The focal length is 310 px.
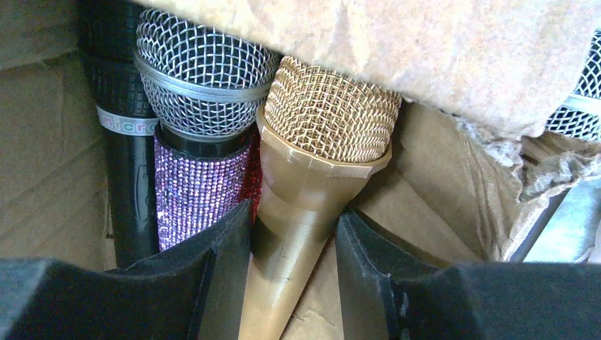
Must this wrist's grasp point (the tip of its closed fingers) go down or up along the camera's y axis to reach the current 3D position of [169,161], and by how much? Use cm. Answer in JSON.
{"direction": "up", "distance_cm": 2.1}

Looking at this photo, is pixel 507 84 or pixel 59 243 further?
pixel 59 243

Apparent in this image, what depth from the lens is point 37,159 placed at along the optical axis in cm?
11.7

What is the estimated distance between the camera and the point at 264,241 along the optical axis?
130 millimetres

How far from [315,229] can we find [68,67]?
4.24 inches

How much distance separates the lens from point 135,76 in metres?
0.109

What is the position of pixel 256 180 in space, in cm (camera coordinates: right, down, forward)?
(-2.3, 0.5, 14.1)

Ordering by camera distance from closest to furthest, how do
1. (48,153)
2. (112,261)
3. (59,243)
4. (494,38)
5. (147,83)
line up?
(494,38) → (147,83) → (48,153) → (59,243) → (112,261)

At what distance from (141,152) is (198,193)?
0.031 meters

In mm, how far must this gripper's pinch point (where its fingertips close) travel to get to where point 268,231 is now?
27

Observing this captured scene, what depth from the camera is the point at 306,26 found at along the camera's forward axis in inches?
2.52

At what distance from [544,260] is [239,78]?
0.635 ft

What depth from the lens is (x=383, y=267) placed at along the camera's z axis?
0.071 m

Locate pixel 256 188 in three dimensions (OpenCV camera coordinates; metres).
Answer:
(-0.023, 0.009, 0.144)

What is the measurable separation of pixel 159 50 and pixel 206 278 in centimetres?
6.5

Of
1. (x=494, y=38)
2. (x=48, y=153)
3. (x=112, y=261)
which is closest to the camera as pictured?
(x=494, y=38)

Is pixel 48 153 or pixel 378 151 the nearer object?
pixel 378 151

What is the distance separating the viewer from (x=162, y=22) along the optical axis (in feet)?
0.279

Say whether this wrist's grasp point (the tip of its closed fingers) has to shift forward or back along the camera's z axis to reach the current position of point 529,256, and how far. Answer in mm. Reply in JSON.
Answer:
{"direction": "forward", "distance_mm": 25}

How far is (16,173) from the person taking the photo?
111 millimetres

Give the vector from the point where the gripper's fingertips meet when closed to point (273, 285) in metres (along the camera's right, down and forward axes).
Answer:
(-0.009, 0.034, -0.009)

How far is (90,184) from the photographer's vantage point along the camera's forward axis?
15.5 centimetres

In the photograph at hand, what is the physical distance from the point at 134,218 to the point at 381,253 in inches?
4.97

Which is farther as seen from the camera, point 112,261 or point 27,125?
point 112,261

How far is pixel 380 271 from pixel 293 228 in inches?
2.19

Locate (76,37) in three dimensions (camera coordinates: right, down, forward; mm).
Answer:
(-80, -46, 106)

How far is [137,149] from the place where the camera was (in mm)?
129
